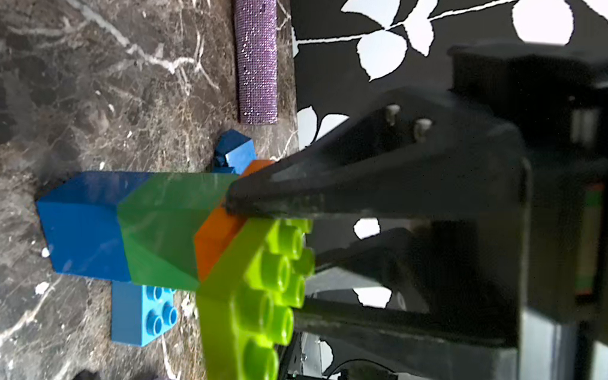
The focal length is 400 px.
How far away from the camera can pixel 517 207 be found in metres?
0.12

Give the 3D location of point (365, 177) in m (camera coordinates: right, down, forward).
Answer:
(0.015, -0.004, 0.116)

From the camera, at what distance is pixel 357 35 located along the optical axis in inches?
28.64

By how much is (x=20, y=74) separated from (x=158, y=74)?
10.9 centimetres

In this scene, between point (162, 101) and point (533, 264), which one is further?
point (162, 101)

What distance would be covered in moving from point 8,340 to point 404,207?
14.4 cm

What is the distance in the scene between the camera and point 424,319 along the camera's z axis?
137 mm

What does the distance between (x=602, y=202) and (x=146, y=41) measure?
0.711 ft

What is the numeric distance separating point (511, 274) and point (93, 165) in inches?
6.61

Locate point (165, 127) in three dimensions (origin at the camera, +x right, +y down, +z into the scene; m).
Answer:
(-0.091, -0.038, 0.248)

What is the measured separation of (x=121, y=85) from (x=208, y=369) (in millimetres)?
157

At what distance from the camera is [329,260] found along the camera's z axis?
16.3 centimetres

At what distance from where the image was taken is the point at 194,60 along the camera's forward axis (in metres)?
0.29

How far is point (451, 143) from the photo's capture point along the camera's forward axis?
111 millimetres

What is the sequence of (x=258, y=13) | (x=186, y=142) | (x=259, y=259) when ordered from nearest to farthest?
(x=259, y=259), (x=186, y=142), (x=258, y=13)

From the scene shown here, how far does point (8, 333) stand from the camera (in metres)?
0.13

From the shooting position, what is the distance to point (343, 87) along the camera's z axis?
0.75m

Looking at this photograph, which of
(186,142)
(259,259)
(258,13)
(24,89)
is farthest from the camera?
(258,13)

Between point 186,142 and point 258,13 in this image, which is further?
point 258,13

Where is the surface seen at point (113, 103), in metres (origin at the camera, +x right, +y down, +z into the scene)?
(-0.101, -0.042, 0.194)

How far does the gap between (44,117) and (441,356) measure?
0.16m

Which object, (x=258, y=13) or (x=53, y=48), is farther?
(x=258, y=13)

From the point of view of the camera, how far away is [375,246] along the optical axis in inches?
6.84
